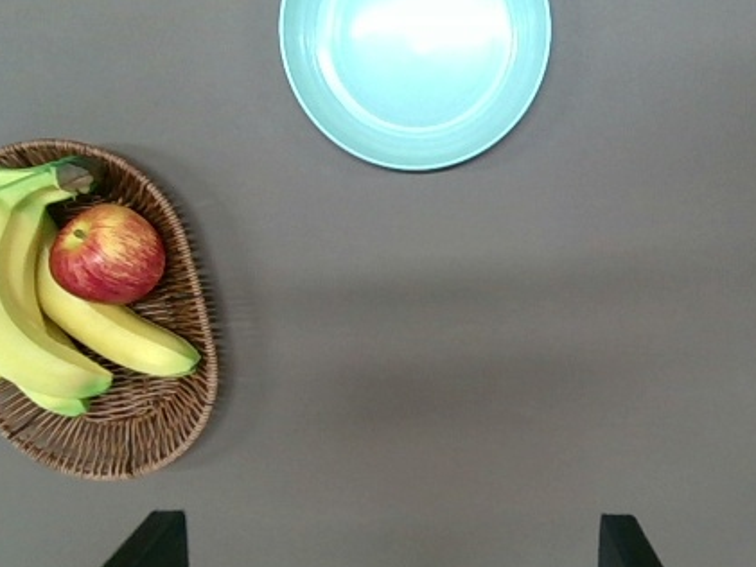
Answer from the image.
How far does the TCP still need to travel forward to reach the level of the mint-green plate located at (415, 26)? 37.4 cm.
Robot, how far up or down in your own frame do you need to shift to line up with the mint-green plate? Up 20.8 cm.
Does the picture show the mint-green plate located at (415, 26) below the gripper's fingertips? No.
